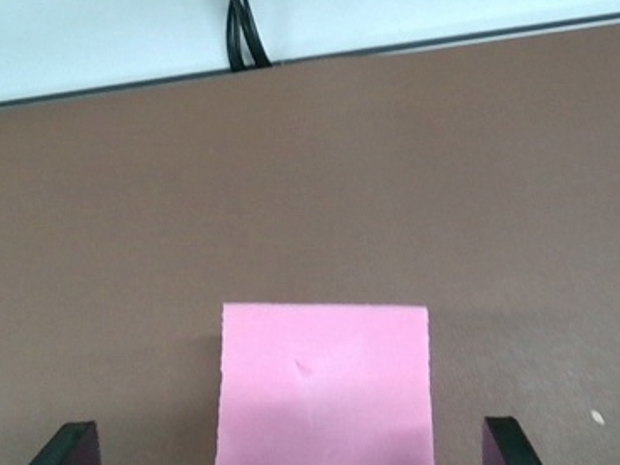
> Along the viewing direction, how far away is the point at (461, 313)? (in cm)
25.0
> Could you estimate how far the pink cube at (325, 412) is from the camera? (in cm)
19.6
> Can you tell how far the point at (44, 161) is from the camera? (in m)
0.287
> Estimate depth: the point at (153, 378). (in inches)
10.1
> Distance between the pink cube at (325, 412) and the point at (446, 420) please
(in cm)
6.6
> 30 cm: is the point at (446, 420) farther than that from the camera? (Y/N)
N
